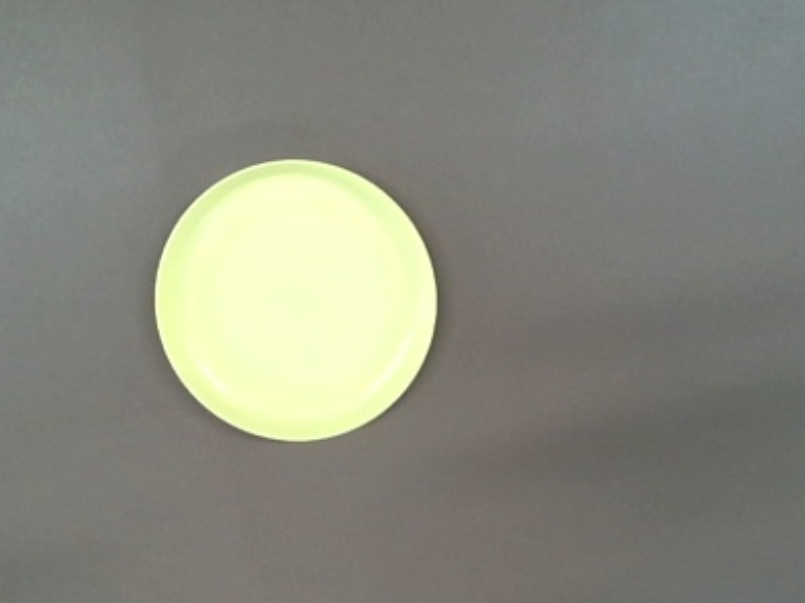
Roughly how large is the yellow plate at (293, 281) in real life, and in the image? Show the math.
Real span ≈ 18.5 cm
Opposite edges: (196, 200), (395, 399)
Span in pixels = √((395 - 196)² + (399 - 200)²) = 281 px
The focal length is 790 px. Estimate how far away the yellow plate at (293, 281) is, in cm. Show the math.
Depth = focal length · real span / span in pixels = 790 · 18.5 / 281 = 52.0 cm
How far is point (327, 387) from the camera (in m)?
0.546
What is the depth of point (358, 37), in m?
0.495
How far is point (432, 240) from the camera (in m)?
0.530
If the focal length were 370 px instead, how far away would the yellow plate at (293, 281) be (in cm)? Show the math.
Depth = focal length · real span / span in pixels = 370 · 18.5 / 281 = 24.4 cm
